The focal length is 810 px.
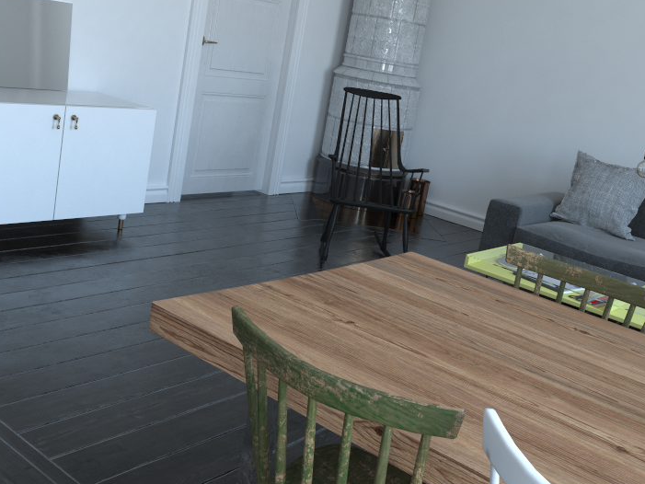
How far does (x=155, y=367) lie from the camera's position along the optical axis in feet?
10.1

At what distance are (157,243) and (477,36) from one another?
3196 millimetres

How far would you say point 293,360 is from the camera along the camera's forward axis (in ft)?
4.26

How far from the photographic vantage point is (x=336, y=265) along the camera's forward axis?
15.8 feet

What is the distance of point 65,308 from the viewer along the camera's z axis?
3.46 m

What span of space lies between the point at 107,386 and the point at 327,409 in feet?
5.38

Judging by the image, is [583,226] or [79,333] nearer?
[79,333]

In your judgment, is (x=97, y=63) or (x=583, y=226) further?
(x=583, y=226)

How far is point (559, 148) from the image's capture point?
600 cm

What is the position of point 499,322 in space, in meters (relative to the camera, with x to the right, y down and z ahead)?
(0.43, 0.19, 1.98)

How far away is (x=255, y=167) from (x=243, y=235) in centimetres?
132

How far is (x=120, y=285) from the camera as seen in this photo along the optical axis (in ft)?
12.6

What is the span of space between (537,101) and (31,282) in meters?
3.98

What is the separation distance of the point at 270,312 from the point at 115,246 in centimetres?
285

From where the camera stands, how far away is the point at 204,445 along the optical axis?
2594mm

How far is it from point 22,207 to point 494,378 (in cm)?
314

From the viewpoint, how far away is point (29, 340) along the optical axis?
3.10 meters

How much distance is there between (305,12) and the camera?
20.0 ft

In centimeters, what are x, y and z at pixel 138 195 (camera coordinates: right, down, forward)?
(-107, -27, 468)

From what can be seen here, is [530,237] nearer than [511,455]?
No

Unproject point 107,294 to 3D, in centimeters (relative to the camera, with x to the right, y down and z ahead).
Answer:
(-98, 24, 370)

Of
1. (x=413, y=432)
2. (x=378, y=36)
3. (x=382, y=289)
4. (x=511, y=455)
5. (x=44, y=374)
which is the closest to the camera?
(x=511, y=455)

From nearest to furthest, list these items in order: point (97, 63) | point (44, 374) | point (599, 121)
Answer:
point (44, 374)
point (97, 63)
point (599, 121)
